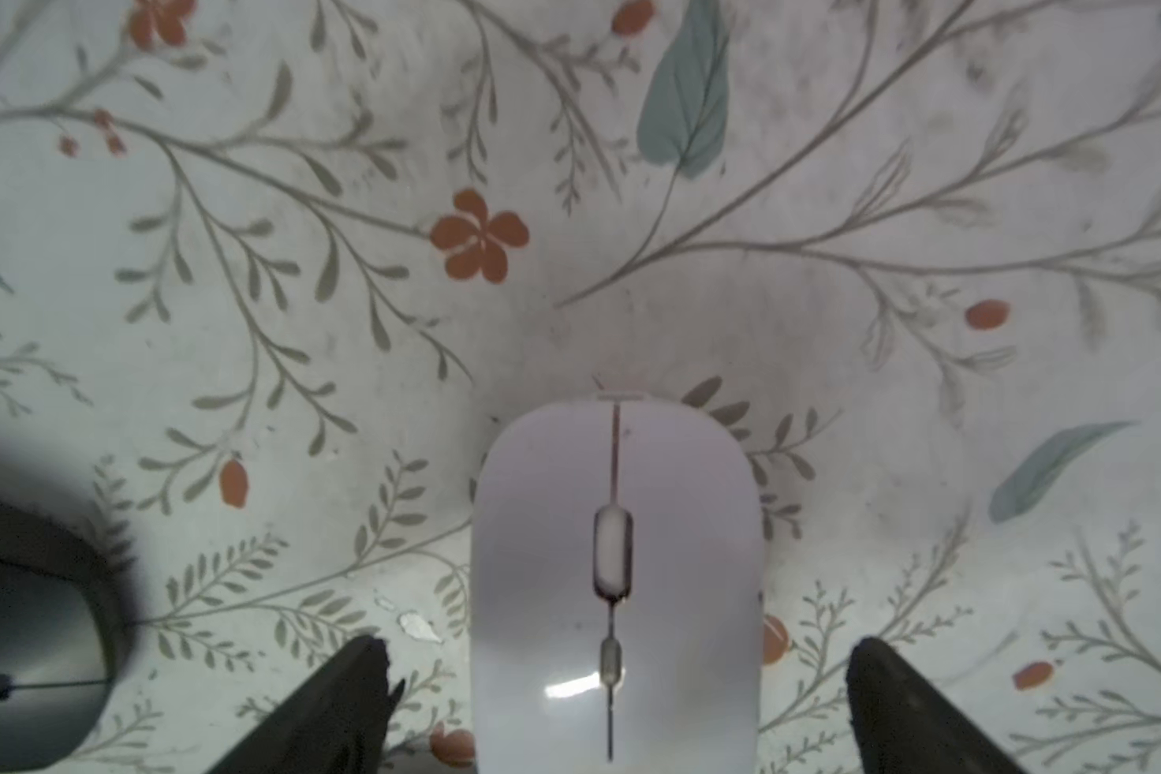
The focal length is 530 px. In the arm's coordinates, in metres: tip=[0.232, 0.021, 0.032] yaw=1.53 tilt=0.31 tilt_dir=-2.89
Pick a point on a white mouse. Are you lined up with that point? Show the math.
White mouse: pixel (617, 563)
Spot straight below the gripper: (621, 674)
Error right in the image ≈ -0.002 m
Error up in the image ≈ 0.019 m
Image right, in the arm's axes = (cos(yaw), sin(yaw)) = (cos(1.53), sin(1.53)) = (0.041, 0.999)
Image up, in the arm's axes = (-sin(yaw), cos(yaw)) = (-0.999, 0.041)
Move = error right × image right + error up × image up = -0.002 × (0.041, 0.999) + 0.019 × (-0.999, 0.041) = (-0.019, -0.001) m
New position = tip + move = (0.232, 0.021) + (-0.019, -0.001) = (0.213, 0.020) m
Length of the move = √((-0.019)² + (-0.001)²) = 0.019 m
Lined up (within 0.02 m)? 0.019 < 0.02, so yes
